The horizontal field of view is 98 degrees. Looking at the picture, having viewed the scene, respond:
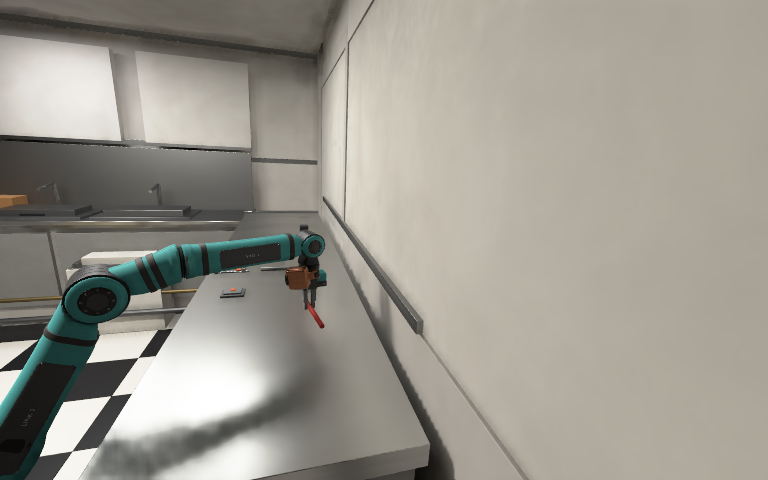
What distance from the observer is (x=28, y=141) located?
10.147ft

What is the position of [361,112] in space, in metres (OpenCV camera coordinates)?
(-0.107, -0.607, 1.586)

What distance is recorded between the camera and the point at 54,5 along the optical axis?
260.4 centimetres

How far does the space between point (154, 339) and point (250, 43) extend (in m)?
2.85

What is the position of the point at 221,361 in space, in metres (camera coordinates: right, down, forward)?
(-0.464, 0.347, 0.952)

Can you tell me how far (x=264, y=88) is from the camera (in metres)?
3.50

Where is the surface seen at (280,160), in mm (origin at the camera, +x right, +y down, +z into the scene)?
(-1154, -887, 3720)

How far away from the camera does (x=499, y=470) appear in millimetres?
563

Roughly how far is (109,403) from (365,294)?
175.9 centimetres

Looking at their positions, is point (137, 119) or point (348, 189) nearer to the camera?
point (348, 189)

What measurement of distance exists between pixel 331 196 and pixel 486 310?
7.435ft

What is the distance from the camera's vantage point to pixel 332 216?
2.62 meters

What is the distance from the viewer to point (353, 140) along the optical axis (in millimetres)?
1789

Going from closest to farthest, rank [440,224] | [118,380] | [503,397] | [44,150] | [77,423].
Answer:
[503,397] < [440,224] < [77,423] < [118,380] < [44,150]

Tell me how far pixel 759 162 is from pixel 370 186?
1.25 metres

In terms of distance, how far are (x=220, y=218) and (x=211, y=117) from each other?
1.07 m

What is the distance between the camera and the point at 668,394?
1.042 ft

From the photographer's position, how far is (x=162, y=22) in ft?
9.35

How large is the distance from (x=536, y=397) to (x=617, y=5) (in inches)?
19.73

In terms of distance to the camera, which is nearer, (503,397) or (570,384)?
(570,384)

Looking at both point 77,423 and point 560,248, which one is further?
point 77,423

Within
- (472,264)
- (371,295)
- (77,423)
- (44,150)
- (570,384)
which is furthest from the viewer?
(44,150)

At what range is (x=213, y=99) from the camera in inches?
128.96
